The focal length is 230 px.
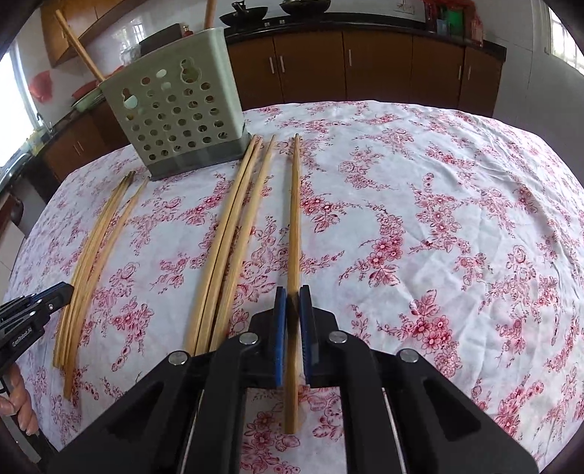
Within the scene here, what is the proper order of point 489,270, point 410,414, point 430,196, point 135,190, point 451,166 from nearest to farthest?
point 410,414 → point 489,270 → point 430,196 → point 451,166 → point 135,190

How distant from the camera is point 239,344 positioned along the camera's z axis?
0.234ft

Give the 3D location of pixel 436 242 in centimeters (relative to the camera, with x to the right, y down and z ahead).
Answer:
(10.3, 0.4, 14.0)

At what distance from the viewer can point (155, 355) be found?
0.12m

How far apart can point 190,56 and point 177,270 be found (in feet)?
0.59

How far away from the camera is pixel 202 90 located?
167mm

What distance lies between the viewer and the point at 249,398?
0.10 metres

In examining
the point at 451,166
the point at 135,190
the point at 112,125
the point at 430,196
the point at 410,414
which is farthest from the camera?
the point at 112,125

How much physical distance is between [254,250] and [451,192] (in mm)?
177

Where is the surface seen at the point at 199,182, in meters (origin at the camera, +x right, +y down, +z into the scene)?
(-0.095, -0.056, 0.218)

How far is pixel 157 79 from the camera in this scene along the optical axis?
0.15 meters

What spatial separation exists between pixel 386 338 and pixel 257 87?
55.88 inches

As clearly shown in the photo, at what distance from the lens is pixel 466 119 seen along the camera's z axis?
0.870ft

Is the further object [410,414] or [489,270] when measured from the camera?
[489,270]

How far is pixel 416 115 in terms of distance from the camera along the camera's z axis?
0.27 metres

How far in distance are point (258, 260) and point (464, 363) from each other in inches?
5.81

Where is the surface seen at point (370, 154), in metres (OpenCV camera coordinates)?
(0.079, -0.084, 0.213)

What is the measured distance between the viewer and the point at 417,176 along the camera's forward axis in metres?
0.19

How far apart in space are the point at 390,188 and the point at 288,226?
0.305 feet

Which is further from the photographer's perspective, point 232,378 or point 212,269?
point 212,269

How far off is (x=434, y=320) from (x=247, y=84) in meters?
1.43

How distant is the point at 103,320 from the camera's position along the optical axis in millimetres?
133

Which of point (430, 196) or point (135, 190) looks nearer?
point (430, 196)
